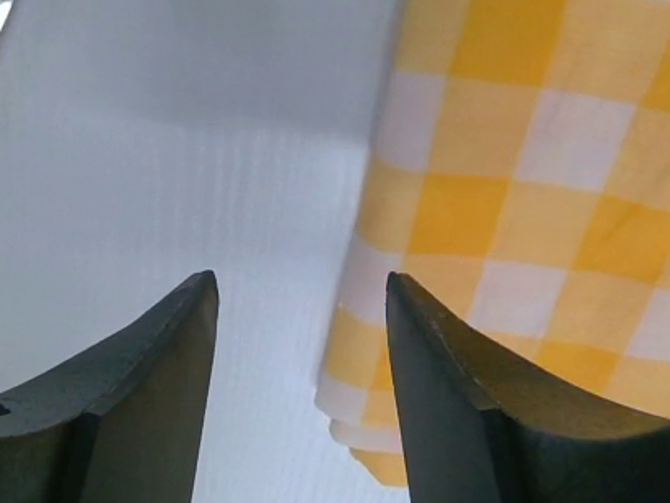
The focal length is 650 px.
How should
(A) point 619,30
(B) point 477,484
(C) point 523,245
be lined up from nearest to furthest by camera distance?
1. (B) point 477,484
2. (A) point 619,30
3. (C) point 523,245

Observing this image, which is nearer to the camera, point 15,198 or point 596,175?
point 596,175

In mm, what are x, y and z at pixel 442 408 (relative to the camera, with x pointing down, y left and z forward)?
(21, -15, 91)

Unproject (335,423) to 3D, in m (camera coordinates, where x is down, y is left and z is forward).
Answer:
(0.059, 0.000, 0.226)

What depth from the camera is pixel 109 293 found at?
212 millimetres

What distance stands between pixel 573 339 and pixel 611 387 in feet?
0.073

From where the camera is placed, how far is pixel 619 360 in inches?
7.84

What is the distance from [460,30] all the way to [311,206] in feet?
0.212

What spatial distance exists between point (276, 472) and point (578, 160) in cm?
15.9

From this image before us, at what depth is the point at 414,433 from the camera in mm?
114

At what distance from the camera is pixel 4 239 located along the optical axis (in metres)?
0.205

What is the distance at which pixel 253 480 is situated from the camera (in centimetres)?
25.3

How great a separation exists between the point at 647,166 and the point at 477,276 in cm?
5.3

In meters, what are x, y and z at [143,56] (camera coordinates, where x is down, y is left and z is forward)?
(-0.053, 0.052, 0.169)

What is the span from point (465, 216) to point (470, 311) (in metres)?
0.032

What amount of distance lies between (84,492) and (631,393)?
0.184 m

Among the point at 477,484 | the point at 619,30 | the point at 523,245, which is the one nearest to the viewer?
the point at 477,484

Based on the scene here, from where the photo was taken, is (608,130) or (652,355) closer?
(608,130)

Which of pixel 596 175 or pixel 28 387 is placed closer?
pixel 28 387

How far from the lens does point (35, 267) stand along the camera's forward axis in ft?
0.687

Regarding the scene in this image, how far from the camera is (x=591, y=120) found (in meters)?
0.162

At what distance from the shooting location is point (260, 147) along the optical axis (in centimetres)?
17.9

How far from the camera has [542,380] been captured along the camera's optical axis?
0.288 ft
